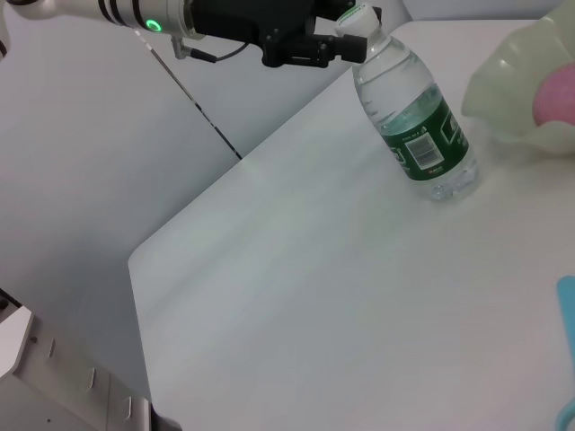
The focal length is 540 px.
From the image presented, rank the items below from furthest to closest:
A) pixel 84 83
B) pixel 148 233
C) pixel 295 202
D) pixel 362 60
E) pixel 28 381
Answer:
pixel 28 381 → pixel 148 233 → pixel 84 83 → pixel 295 202 → pixel 362 60

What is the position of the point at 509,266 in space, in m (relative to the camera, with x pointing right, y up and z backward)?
(0.155, -0.035, -0.392)

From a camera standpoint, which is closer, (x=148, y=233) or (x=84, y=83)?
(x=84, y=83)

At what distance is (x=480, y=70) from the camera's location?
0.514 meters

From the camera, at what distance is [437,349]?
1.235 ft

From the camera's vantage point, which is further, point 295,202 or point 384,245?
point 295,202

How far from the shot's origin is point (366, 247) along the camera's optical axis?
51.0cm

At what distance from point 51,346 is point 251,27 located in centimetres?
143.7

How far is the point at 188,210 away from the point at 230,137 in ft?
0.453

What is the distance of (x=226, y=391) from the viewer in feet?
1.563

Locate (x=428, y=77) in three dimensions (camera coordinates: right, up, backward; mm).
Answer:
(108, 111, -437)

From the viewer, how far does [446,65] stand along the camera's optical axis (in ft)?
2.271

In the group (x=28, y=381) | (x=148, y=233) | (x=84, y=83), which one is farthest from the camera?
(x=28, y=381)

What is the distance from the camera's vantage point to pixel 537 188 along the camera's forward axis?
0.434 meters

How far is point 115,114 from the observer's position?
0.796 metres

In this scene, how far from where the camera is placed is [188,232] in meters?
0.789

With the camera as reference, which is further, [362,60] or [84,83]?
[84,83]

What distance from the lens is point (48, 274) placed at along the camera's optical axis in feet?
2.709

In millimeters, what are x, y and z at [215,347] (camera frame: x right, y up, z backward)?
(-77, -128, -536)

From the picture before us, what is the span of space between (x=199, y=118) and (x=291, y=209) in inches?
11.31

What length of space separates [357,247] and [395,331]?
0.123 meters

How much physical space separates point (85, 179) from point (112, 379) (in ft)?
3.629

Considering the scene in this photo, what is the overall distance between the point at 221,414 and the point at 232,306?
134 millimetres
